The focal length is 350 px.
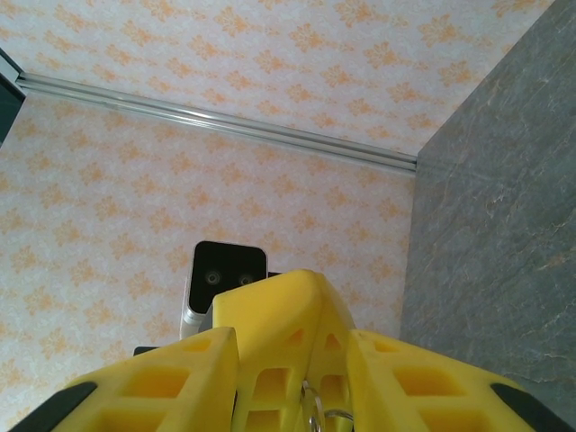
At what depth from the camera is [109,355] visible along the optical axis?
679 mm

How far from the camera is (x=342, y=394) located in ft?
0.347

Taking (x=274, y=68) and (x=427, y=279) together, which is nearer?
(x=427, y=279)

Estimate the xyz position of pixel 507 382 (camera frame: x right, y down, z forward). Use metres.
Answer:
(0.040, 0.032, 0.065)

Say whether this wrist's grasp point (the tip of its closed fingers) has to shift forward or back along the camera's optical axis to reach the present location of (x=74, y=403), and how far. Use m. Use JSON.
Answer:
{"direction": "back", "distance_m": 0.035}

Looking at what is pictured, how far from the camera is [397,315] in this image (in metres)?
0.738

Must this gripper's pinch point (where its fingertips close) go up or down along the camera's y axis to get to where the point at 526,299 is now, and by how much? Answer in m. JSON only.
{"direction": "down", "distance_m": 0.051}

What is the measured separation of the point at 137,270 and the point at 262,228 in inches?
10.85

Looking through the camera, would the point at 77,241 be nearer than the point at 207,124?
Yes

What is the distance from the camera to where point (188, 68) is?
0.694 m

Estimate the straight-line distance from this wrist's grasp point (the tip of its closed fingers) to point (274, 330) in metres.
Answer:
0.007

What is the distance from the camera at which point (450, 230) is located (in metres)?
0.544

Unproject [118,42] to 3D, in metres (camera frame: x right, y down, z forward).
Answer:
(-0.330, -0.324, 0.663)

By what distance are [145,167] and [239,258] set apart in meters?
0.691

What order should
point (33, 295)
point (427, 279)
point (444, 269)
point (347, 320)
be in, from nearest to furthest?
point (347, 320) → point (444, 269) → point (427, 279) → point (33, 295)

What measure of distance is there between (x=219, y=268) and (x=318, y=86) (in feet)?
1.832

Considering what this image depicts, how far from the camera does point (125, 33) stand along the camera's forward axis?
636 mm

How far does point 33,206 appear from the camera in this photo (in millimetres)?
755

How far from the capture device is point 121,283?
0.721 metres

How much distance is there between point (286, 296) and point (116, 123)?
2.845 ft

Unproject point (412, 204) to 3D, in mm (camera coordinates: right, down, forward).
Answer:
(254, -17, 737)

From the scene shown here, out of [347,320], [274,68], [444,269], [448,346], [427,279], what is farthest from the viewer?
[274,68]

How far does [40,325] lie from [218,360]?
2.630 ft

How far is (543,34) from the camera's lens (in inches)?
16.32

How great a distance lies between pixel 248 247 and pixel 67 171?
2.509 feet

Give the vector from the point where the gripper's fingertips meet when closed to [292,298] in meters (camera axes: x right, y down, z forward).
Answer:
(0.000, -0.011, 0.007)
